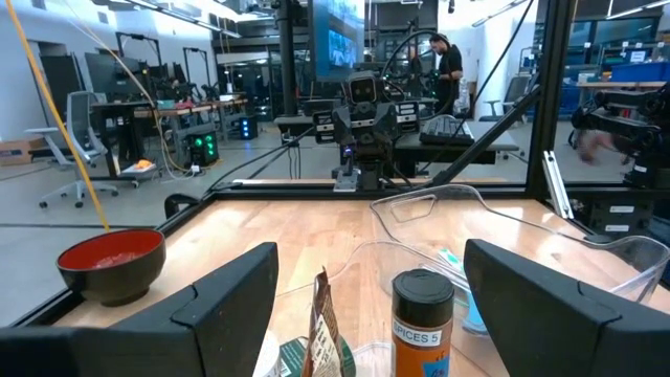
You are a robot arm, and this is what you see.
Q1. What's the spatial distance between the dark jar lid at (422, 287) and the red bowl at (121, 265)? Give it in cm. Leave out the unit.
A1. 33.1

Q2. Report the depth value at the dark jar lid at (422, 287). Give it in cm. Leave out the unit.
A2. 24.8

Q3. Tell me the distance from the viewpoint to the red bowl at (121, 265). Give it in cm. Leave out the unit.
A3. 37.7

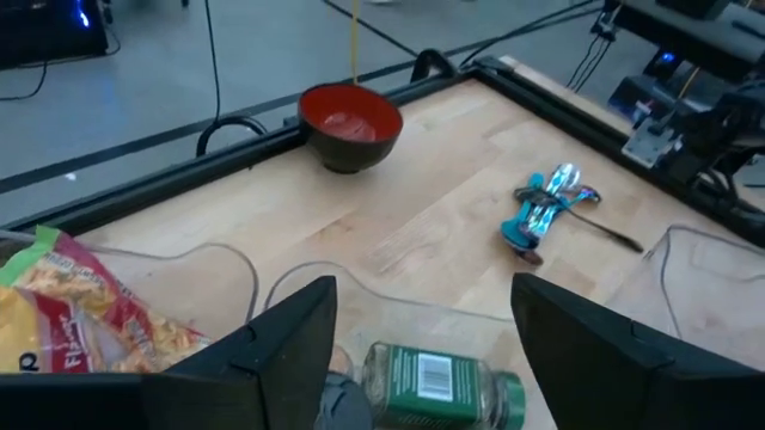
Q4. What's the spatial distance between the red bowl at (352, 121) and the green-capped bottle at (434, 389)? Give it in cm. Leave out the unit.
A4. 30.9

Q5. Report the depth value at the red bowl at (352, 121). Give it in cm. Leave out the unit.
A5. 45.1

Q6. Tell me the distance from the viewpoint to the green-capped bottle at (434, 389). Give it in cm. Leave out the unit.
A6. 25.3

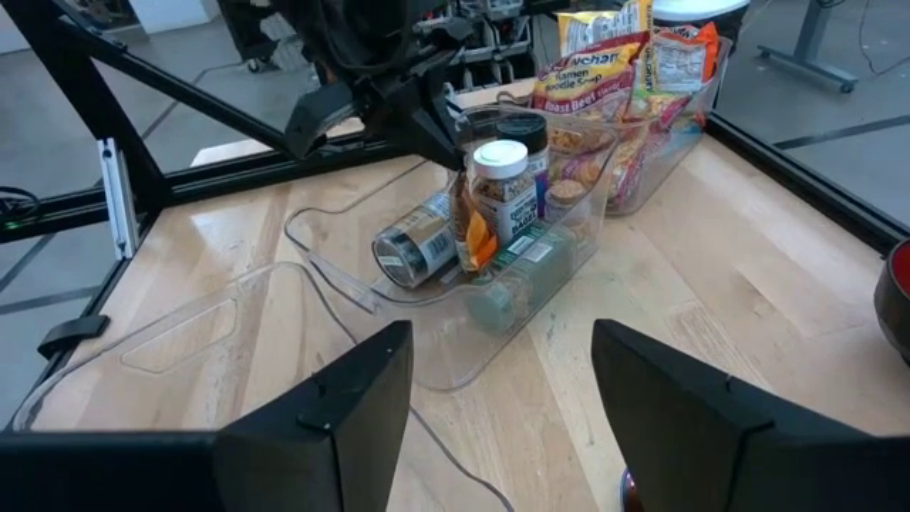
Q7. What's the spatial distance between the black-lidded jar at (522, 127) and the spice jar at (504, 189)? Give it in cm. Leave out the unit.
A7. 6.8

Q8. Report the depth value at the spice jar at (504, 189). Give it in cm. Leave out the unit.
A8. 36.7

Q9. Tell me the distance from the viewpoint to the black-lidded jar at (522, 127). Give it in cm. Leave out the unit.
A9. 39.7

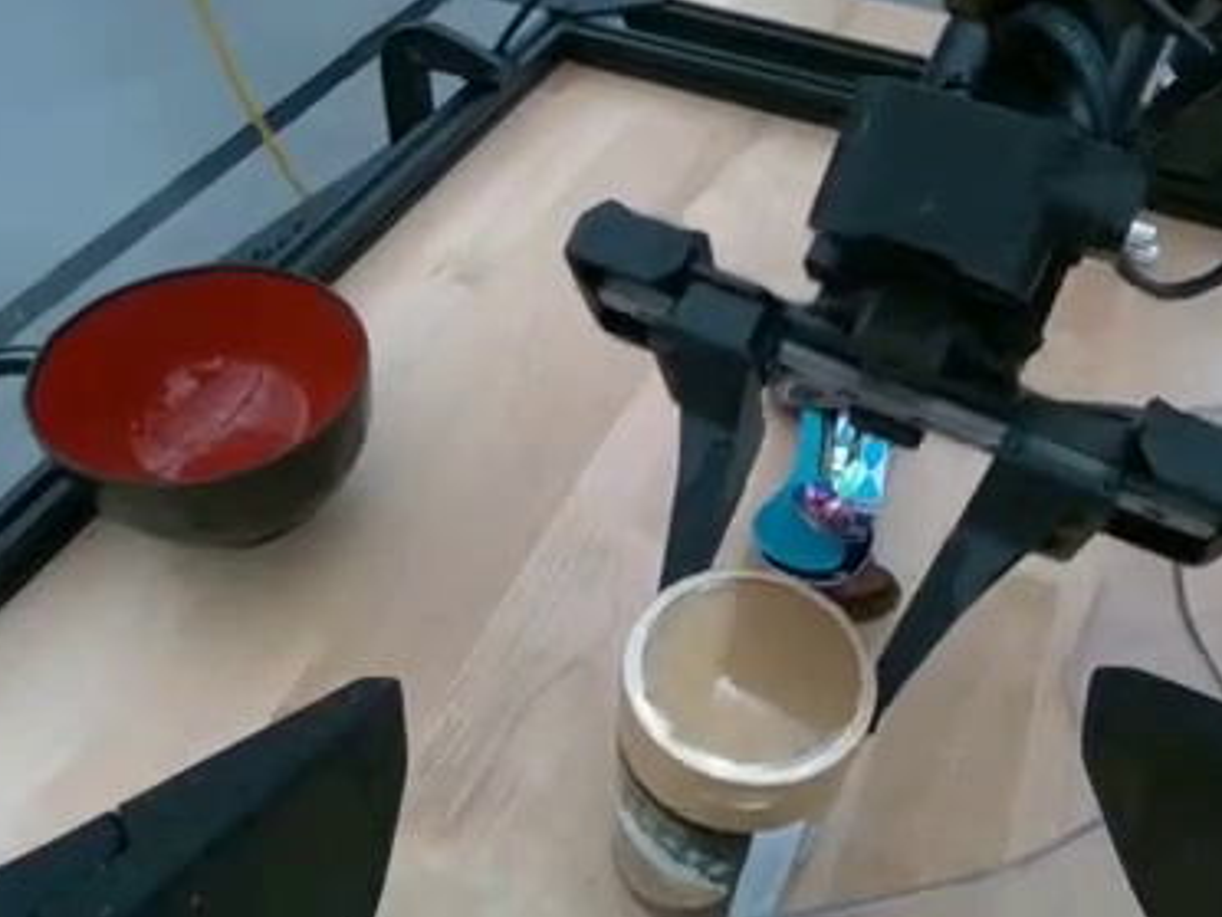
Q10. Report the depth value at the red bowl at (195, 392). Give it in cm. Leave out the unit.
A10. 38.8

